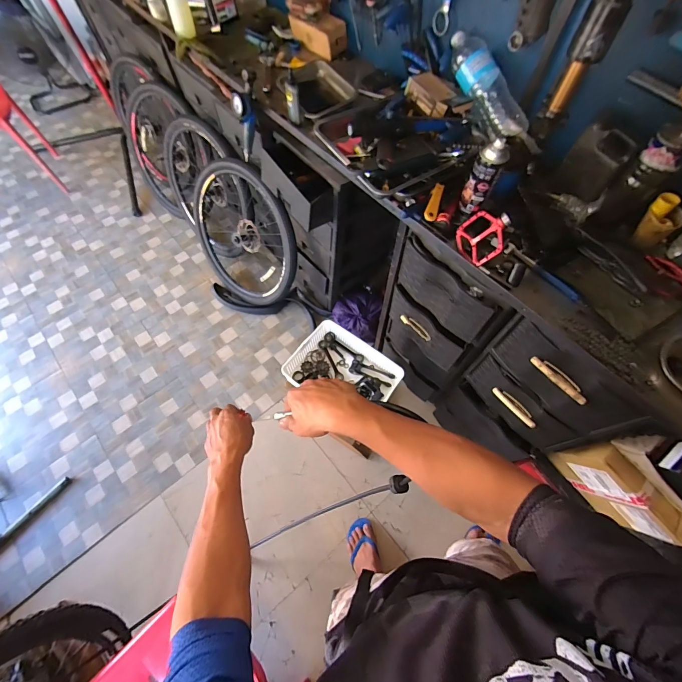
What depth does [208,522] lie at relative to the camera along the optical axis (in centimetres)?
45.2

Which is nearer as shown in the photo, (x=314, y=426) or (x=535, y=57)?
(x=314, y=426)

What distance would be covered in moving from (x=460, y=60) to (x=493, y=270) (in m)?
0.556

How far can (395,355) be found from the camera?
1.445 m

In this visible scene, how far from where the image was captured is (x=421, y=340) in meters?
1.116

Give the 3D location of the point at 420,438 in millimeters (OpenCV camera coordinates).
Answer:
(93, 114, 394)

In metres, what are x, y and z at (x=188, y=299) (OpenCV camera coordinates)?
(-0.811, -0.222, 1.797)

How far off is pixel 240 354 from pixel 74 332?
86.7 centimetres

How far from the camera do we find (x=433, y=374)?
4.317 feet

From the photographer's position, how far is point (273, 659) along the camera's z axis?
1136 mm

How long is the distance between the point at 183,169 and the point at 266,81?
37.72 inches

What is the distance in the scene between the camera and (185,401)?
1.530 meters

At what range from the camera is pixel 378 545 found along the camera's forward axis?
50.44 inches

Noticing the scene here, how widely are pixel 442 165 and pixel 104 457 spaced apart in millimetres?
1667

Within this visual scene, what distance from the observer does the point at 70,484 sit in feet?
4.519

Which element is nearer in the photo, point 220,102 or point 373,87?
point 373,87

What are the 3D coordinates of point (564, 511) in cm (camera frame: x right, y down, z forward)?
(20.6, 15.7, 31.1)

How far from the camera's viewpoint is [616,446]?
88.8cm

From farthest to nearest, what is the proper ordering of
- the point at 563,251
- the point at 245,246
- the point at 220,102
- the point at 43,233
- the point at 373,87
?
the point at 43,233, the point at 245,246, the point at 220,102, the point at 373,87, the point at 563,251

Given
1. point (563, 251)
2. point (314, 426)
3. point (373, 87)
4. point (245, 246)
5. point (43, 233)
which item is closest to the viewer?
point (314, 426)

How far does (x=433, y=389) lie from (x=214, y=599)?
1.132 metres

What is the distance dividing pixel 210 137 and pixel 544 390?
5.183 feet
